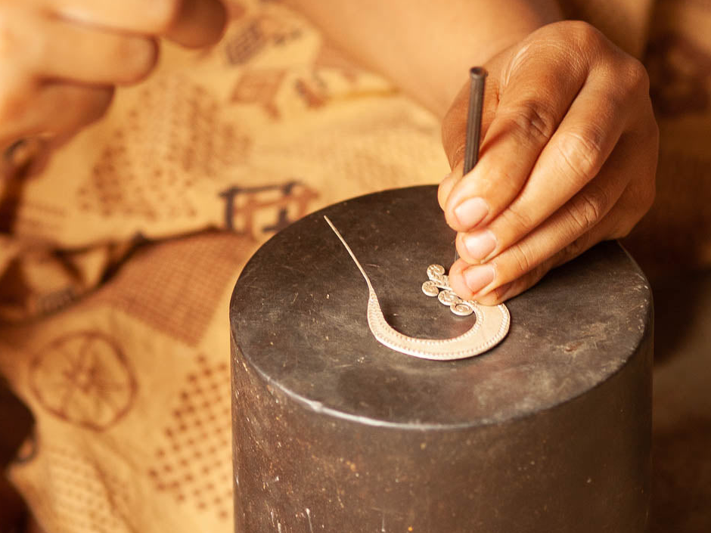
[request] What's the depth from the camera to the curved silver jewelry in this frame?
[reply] About 58 cm.
